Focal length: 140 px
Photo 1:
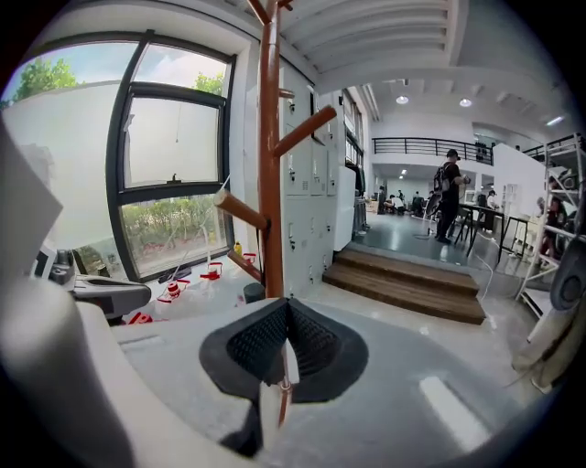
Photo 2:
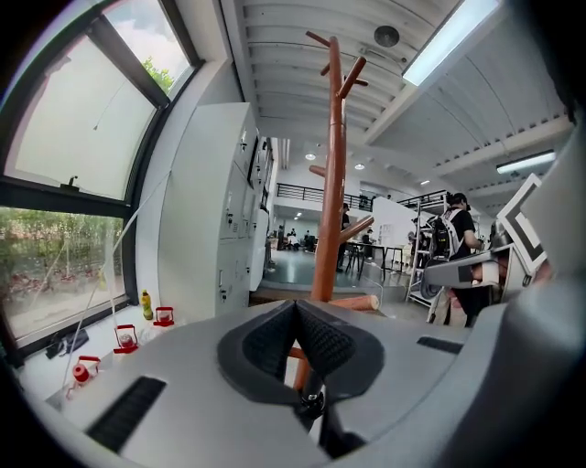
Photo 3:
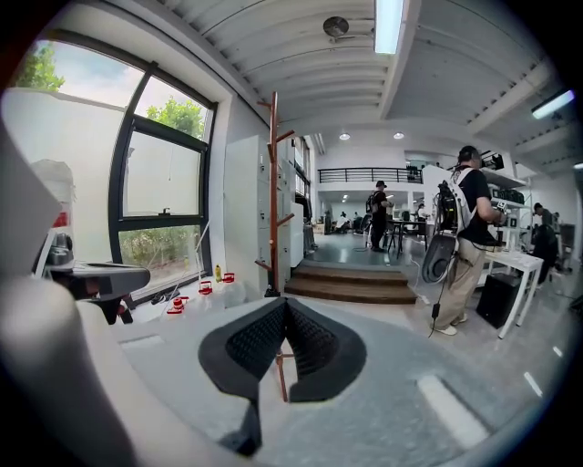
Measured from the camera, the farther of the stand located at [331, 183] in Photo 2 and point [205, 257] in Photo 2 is point [205, 257] in Photo 2.
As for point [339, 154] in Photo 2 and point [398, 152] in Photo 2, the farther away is point [398, 152] in Photo 2.
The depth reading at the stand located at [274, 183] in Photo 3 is 58.5 cm.
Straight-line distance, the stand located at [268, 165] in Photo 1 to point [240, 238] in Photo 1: 115.0 cm.
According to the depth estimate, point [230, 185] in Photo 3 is 127.1 cm from the camera.
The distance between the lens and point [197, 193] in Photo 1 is 102.0 cm.
